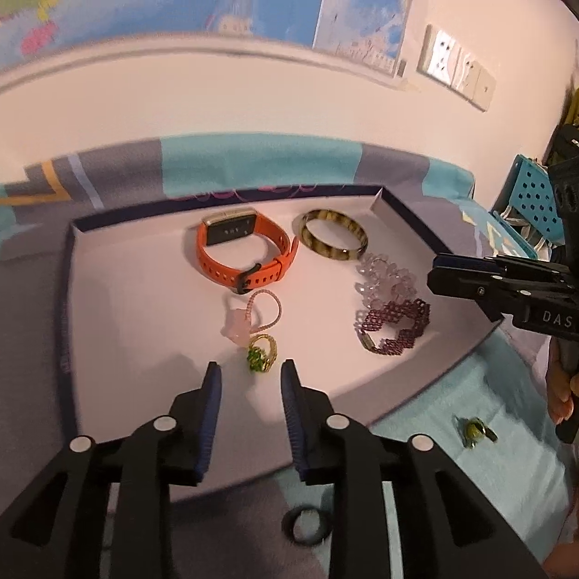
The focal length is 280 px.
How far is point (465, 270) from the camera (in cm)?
13.9
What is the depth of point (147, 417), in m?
0.12
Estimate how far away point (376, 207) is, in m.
0.28
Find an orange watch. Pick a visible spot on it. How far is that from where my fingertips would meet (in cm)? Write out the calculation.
Where the fingertips would meet: pixel (248, 371), depth ≈ 13.1 cm
Orange watch: pixel (220, 227), depth ≈ 19.7 cm
Forward = object depth - fingertip depth = 19.7 - 13.1 = 6.6 cm
Right of the fingertips ≈ -2.0 cm
Down from the fingertips ≈ -8.4 cm
Straight-line distance = √(forward² + right² + down²) = √(6.6² + (-2.0)² + (-8.4)²) = 10.9 cm
